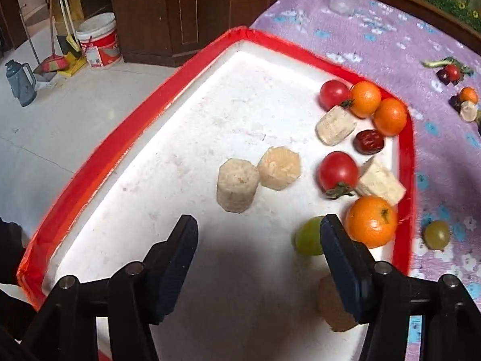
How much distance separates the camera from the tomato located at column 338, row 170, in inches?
6.2 in

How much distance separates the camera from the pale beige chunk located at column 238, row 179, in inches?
5.5 in

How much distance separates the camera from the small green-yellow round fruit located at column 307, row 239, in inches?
5.4 in

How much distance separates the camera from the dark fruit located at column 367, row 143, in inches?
7.6 in

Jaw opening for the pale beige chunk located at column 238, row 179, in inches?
0.9 in

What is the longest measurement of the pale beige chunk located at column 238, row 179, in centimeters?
3.4 cm

